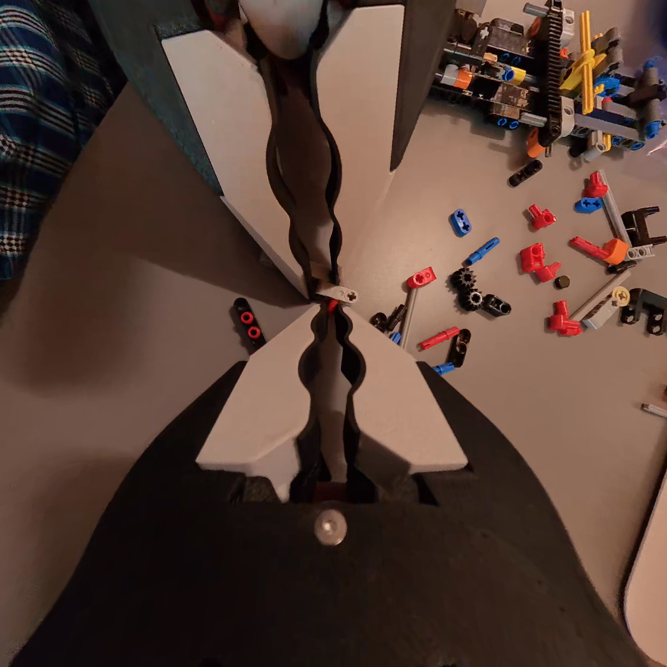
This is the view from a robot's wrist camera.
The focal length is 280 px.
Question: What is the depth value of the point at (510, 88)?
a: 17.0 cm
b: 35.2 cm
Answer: a

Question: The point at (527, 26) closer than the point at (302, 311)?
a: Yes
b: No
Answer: b

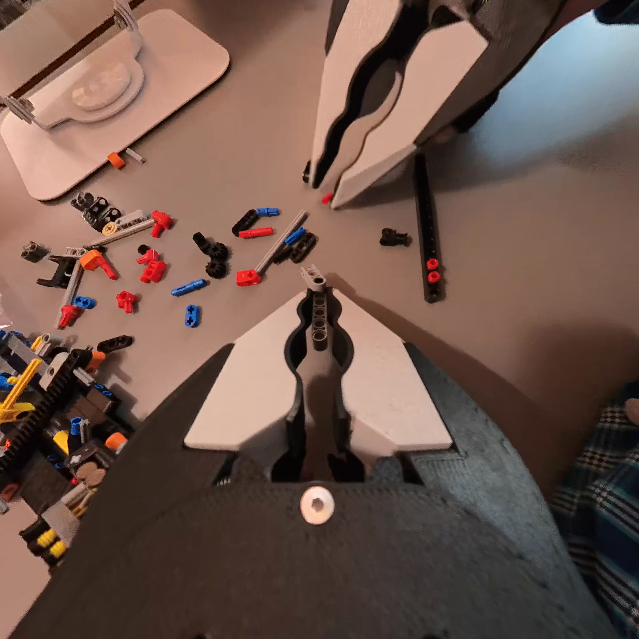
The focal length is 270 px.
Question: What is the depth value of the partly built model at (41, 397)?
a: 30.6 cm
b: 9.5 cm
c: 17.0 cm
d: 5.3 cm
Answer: c

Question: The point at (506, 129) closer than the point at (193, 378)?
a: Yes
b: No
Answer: b

